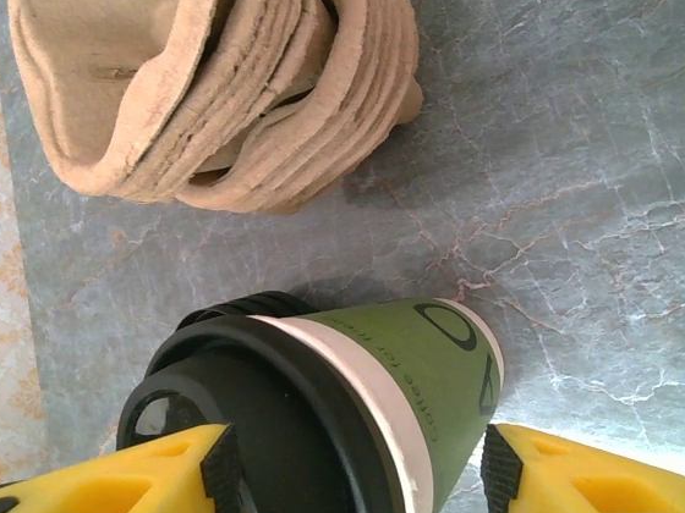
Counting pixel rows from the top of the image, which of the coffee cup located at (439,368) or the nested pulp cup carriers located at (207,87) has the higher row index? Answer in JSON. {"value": "the coffee cup"}
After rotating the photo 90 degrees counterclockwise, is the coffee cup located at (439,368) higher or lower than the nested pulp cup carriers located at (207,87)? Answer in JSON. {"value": "higher"}
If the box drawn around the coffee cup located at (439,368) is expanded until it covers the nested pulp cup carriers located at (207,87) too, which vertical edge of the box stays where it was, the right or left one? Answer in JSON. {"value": "right"}
